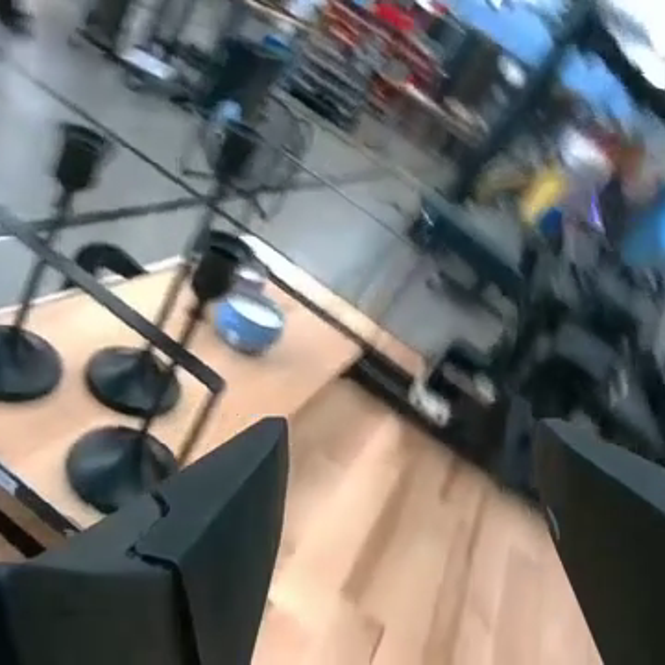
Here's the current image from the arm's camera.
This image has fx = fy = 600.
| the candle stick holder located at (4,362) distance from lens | 44 cm |
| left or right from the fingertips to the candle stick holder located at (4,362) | left |
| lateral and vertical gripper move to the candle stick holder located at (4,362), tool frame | left by 27 cm / down by 11 cm |
